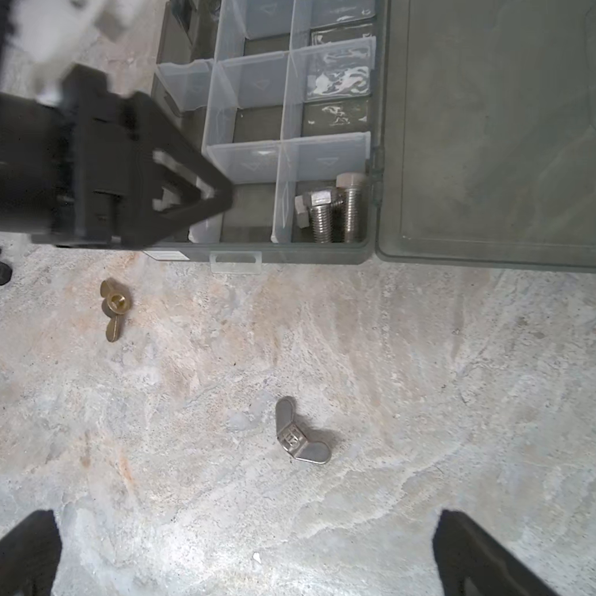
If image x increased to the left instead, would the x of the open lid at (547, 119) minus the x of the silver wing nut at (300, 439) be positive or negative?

negative

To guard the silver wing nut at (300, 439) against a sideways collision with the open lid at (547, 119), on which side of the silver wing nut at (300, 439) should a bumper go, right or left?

right

